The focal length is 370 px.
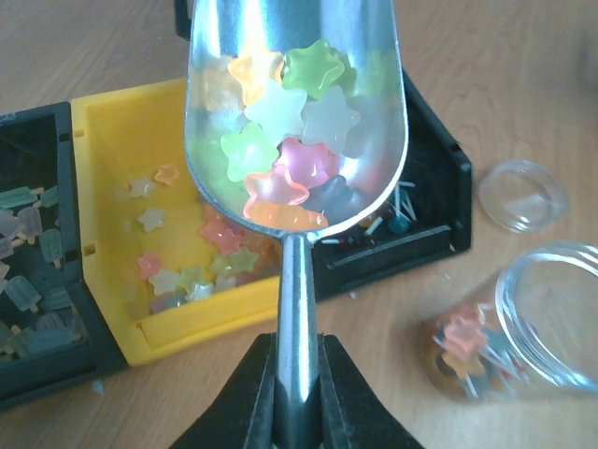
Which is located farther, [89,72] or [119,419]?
[89,72]

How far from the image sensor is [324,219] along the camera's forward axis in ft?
0.310

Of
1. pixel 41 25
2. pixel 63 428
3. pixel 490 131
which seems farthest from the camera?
pixel 41 25

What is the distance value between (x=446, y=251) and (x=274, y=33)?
0.647 ft

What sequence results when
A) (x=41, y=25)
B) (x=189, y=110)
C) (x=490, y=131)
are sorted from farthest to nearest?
1. (x=41, y=25)
2. (x=490, y=131)
3. (x=189, y=110)

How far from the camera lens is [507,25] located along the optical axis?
43.8 centimetres

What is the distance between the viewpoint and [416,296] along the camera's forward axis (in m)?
0.275

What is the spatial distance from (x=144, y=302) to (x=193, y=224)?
0.237 feet

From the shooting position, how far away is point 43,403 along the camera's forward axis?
0.768 ft

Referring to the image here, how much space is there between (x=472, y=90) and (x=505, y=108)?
3.9 centimetres

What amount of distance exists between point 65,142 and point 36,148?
0.171 feet

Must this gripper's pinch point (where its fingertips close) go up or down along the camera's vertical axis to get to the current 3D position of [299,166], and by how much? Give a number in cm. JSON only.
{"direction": "up", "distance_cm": 5.1}

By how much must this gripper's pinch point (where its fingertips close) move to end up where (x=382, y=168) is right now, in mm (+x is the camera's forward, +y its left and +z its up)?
(5, -23, 50)

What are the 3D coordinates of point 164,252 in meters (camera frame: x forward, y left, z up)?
(0.282, 0.101, -0.020)

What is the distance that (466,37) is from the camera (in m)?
0.426

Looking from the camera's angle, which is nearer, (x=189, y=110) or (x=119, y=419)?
(x=189, y=110)

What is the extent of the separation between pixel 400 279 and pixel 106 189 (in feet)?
0.725

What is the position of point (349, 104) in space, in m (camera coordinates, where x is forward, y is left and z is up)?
(0.111, -0.017, 0.037)

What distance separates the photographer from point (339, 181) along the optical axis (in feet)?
0.336

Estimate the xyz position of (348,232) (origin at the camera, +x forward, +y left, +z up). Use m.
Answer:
(0.288, -0.041, -0.005)

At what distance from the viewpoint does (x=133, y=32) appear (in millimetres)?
414

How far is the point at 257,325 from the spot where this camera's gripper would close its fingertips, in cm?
17.2

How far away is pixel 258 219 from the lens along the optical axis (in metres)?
0.095

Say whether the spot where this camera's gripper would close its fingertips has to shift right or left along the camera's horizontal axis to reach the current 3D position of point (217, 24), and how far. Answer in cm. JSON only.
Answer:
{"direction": "left", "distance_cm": 2.5}

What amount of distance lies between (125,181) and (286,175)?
23.8 cm

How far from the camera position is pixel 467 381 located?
8.53 inches

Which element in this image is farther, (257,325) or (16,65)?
(16,65)
